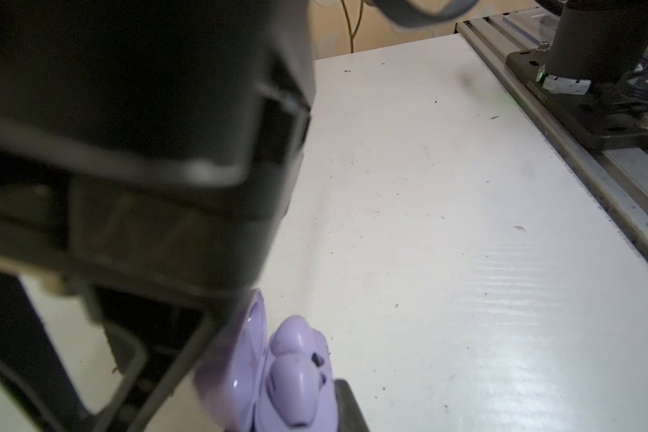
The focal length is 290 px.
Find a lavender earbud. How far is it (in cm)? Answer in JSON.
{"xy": [293, 381], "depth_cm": 7.1}
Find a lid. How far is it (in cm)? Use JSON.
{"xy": [230, 369], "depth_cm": 6.8}
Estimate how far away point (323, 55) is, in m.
0.584
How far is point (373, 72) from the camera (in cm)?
42.1
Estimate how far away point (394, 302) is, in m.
0.166
